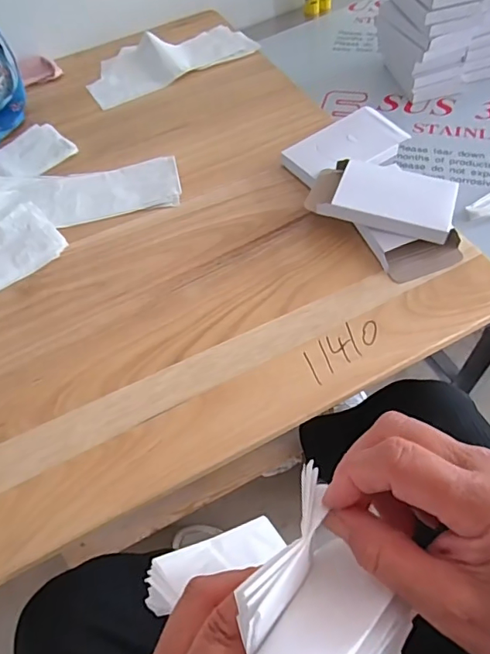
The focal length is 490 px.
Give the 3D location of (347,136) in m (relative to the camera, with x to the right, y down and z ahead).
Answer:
(0.132, -0.245, 0.617)

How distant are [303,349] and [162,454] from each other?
16.4cm

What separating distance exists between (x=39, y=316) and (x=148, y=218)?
0.172m

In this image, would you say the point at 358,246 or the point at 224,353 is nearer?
the point at 224,353

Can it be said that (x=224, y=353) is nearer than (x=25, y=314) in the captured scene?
Yes

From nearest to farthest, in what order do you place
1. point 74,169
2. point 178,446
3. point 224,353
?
point 178,446, point 224,353, point 74,169

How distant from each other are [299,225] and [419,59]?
0.349m

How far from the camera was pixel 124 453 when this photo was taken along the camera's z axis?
17.06 inches

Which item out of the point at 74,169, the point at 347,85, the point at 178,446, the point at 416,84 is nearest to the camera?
the point at 178,446

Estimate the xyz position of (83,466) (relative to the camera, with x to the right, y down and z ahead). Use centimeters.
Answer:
(-14.0, 12.1, 43.1)

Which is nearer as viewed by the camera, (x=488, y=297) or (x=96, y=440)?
(x=96, y=440)

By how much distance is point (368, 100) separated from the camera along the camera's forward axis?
78.2 centimetres

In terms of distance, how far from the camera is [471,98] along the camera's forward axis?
745 millimetres

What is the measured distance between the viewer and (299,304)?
0.509 meters

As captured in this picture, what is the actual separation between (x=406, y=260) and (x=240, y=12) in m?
0.700

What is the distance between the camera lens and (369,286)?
516mm

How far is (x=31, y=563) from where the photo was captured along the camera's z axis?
39.6cm

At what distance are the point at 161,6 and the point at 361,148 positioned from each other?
57.7 centimetres

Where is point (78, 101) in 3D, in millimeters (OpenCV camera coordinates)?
(-260, -353, 752)

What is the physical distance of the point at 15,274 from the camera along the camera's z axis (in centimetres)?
56.3

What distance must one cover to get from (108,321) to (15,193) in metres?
0.258

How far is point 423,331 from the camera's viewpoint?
476 mm

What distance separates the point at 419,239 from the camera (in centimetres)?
51.1
